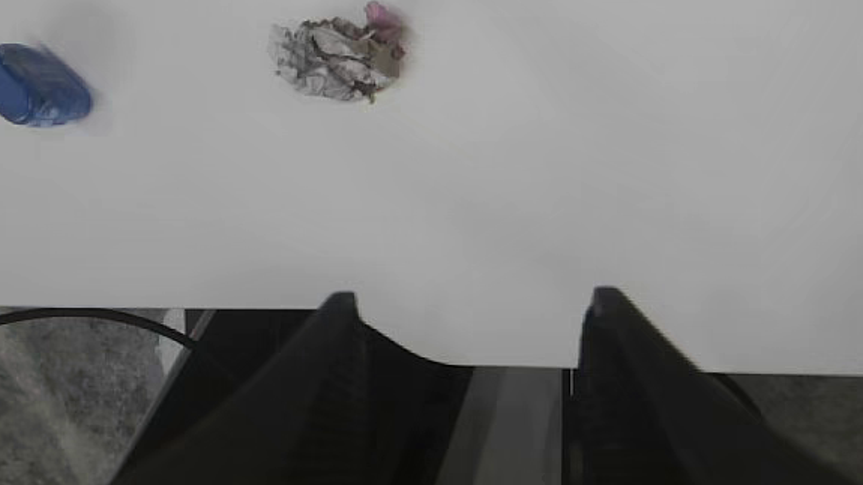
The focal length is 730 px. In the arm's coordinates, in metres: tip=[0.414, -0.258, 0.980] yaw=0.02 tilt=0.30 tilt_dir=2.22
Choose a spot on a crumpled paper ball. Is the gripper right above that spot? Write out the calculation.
Crumpled paper ball: pixel (341, 56)
Where the gripper would land: (542, 132)
Offset right in the picture ~ -0.081 m
Offset up in the picture ~ 0.032 m
Picture right, in the arm's axes = (cos(yaw), sin(yaw)) = (cos(0.02), sin(0.02)) = (1.000, 0.020)
Picture up, in the arm's axes = (-sin(yaw), cos(yaw)) = (-0.020, 1.000)
Move = offset right * picture right + offset up * picture up = -0.081 * (1.000, 0.020) + 0.032 * (-0.020, 1.000) = (-0.082, 0.030) m
Goal = tip + move = (0.414, -0.258) + (-0.082, 0.030) = (0.332, -0.228) m
Distance to move = sqrt((-0.082)**2 + 0.030**2) = 0.087 m
Lined up (within 0.02 m)? 0.087 >= 0.02, so no
